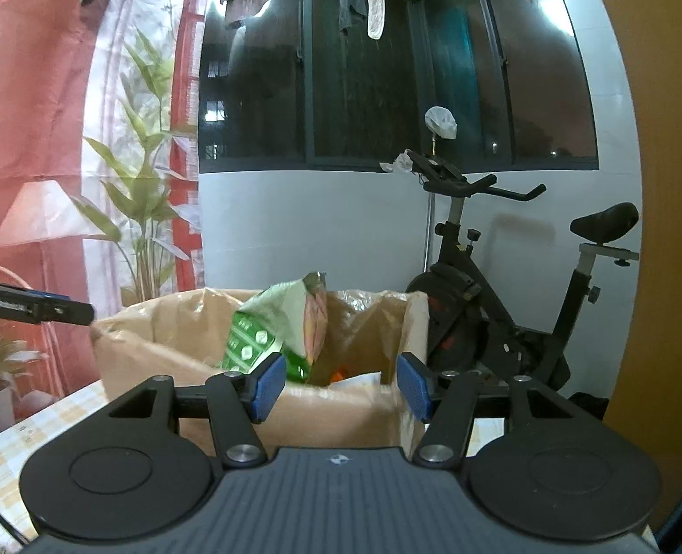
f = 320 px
Q1. How far off is pixel 368,412 from whoever took this picture?
Options: 0.16 meters | 0.04 meters | 0.08 meters | 0.02 meters
A1. 0.16 meters

Q2. How far off is pixel 468,381 from whoever took this picture?
Options: 0.12 meters | 0.09 meters
A2. 0.09 meters

Q3. How far off is pixel 485,206 from whoever took this picture?
Options: 1.38 meters | 0.31 meters | 0.65 meters | 0.14 meters
A3. 1.38 meters

Q4. How far off is pixel 439,81 from whoever took this picture?
Options: 0.55 meters | 2.89 meters | 0.96 meters | 1.66 meters
A4. 1.66 meters

Q5. How far off is pixel 233,265 from whoever took this picture?
Options: 1.72 meters | 2.45 meters | 1.21 meters
A5. 1.21 meters

Q6. How far off is pixel 411,142 from whoever took this picture?
Options: 0.78 meters | 1.71 meters
A6. 1.71 meters

